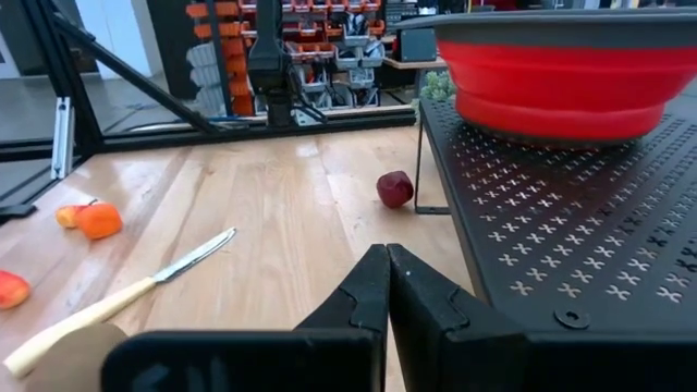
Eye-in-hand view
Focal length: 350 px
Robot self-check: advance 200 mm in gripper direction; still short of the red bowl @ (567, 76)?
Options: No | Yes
No
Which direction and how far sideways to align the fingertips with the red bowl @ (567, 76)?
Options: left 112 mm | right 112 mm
right 112 mm
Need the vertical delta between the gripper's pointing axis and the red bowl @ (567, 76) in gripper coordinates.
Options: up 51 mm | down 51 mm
up 51 mm
